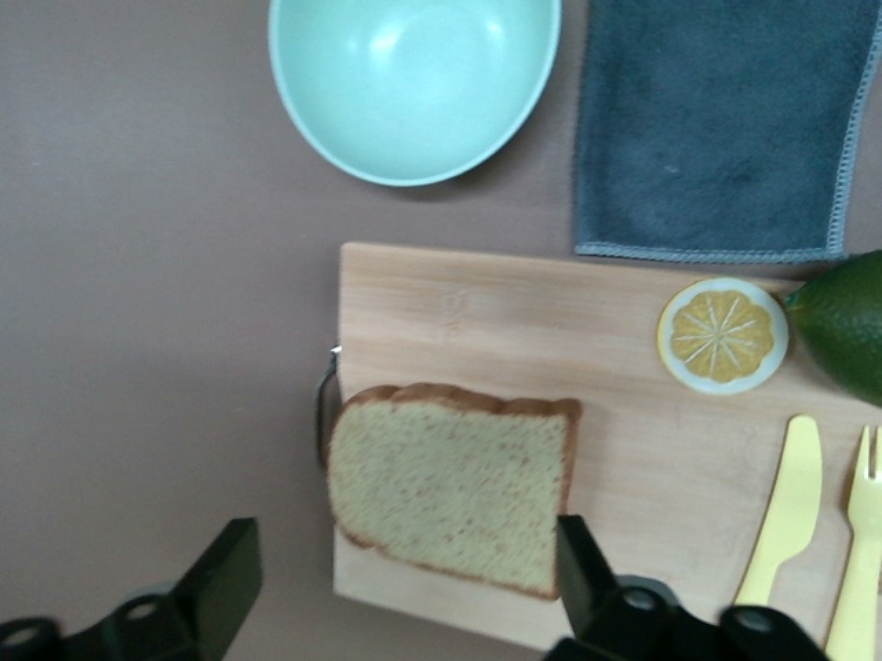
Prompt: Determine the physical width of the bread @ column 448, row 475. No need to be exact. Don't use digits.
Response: fourteen centimetres

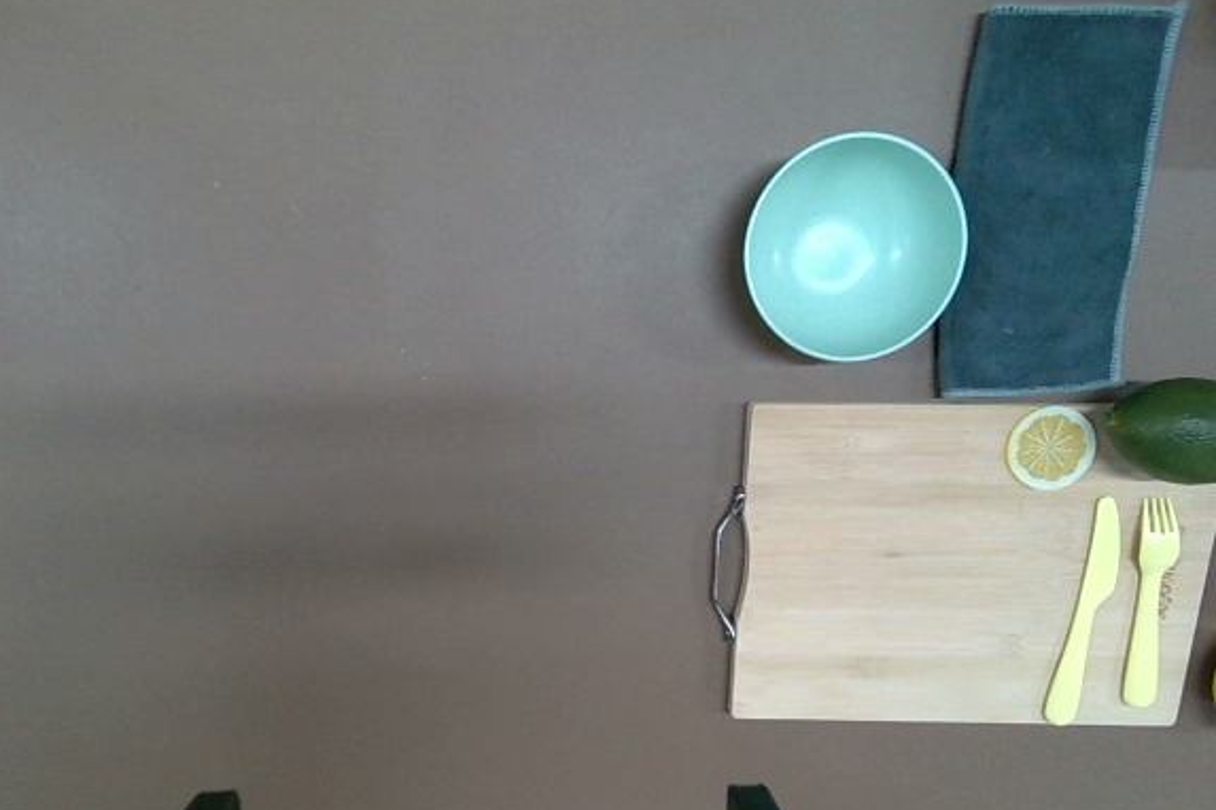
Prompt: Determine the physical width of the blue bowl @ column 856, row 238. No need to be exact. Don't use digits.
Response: thirteen centimetres

